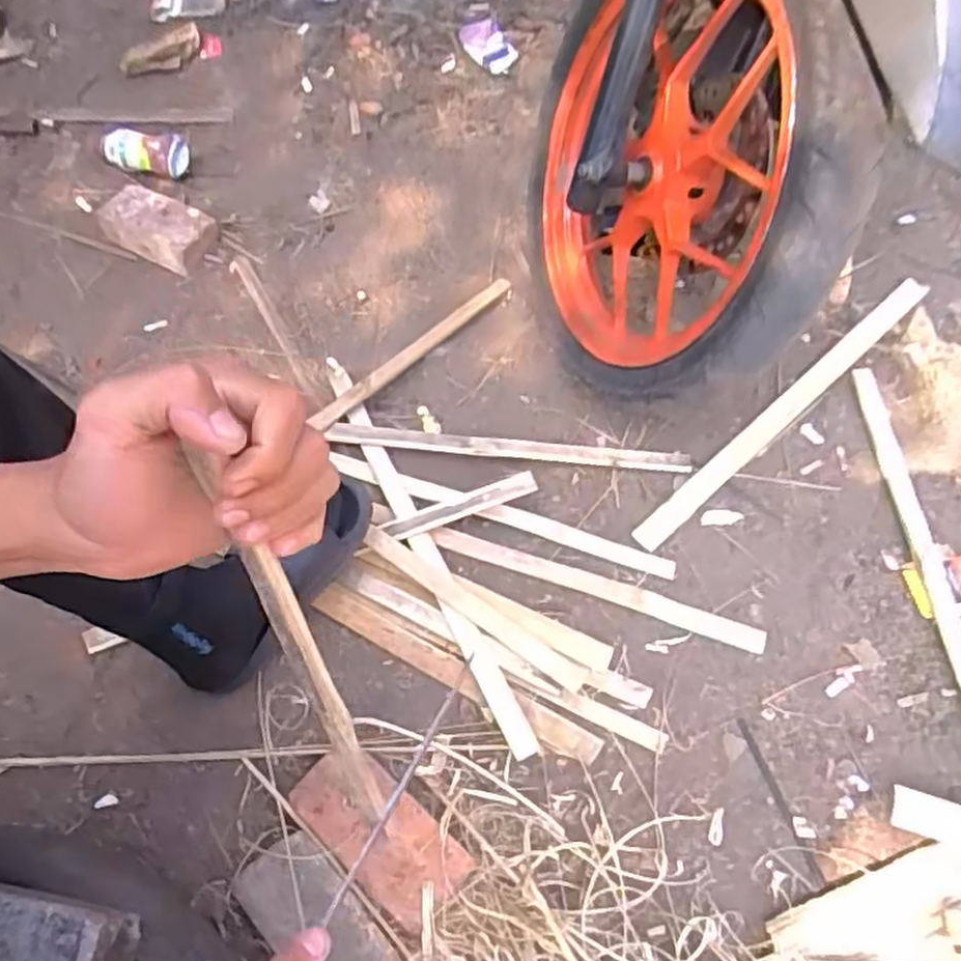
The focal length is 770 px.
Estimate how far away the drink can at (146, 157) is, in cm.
111.5
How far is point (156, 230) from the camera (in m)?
1.042
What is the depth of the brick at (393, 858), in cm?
71.9
